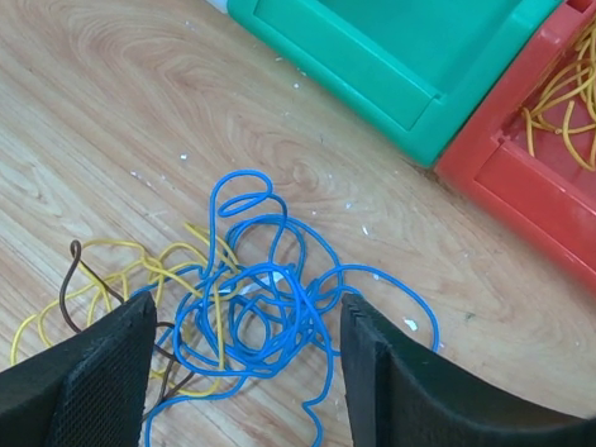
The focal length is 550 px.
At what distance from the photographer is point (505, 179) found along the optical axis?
215 millimetres

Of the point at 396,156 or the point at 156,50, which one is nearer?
the point at 396,156

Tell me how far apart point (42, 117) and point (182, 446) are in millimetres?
180

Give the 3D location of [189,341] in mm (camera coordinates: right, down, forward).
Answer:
(-49, 53, 243)

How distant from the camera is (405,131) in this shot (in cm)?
22.9

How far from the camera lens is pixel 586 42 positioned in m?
0.250

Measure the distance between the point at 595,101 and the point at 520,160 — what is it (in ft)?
0.244

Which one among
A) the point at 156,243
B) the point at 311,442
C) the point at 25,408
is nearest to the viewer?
the point at 25,408

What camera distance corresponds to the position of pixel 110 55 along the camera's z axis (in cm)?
28.7

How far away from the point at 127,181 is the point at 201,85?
0.205 ft

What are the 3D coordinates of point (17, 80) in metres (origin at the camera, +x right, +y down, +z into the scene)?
(-0.151, -0.077, 0.285)

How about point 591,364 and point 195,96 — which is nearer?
point 591,364

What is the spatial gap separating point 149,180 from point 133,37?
3.28 inches

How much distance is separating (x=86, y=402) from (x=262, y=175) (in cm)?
18.0

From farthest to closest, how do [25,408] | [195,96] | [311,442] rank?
[195,96], [311,442], [25,408]

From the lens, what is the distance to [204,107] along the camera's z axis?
10.84 inches

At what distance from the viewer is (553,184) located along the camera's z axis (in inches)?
8.22

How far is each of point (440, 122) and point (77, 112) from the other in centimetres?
18.2

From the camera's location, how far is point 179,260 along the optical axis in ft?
0.831

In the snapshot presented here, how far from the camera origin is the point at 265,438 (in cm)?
23.0

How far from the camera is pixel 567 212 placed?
0.209 metres

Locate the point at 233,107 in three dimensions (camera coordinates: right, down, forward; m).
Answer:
(-0.033, -0.059, 0.274)
